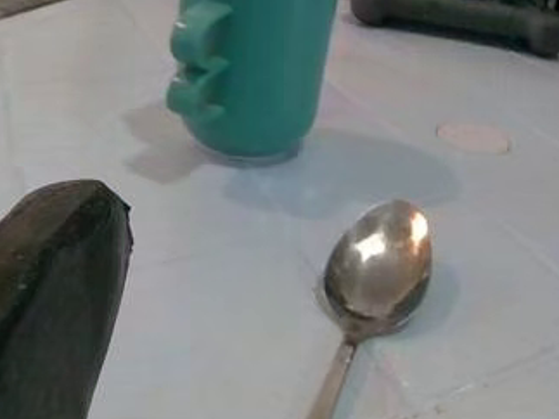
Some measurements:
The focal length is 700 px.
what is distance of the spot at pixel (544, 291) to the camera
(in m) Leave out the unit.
0.294
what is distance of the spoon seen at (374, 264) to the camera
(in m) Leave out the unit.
0.246
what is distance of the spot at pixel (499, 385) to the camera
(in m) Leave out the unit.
0.240
